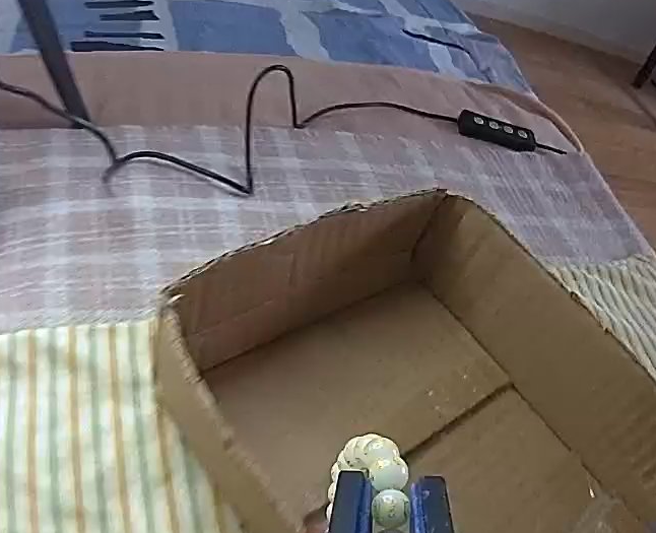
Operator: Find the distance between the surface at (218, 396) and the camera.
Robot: approximately 0.260 meters
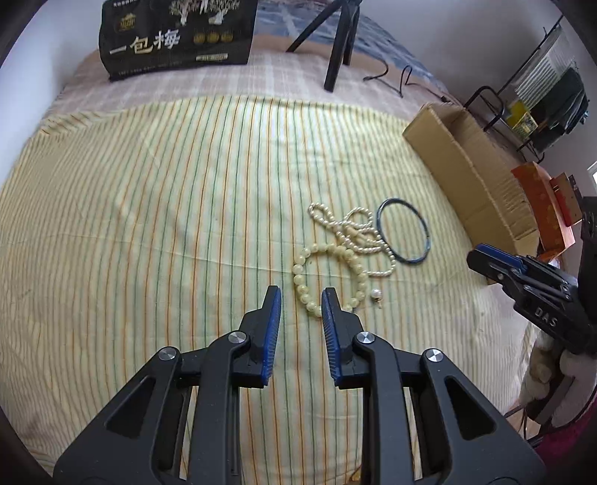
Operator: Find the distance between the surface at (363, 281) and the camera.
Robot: approximately 0.177 meters
